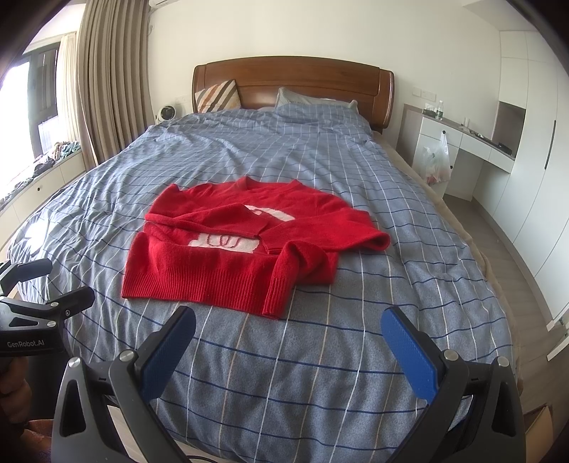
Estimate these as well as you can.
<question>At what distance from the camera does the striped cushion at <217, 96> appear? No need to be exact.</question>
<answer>About 1.5 m from the camera.</answer>
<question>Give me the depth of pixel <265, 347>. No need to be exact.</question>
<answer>Depth: 0.2 m.</answer>
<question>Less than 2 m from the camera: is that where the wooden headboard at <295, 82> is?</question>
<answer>yep</answer>
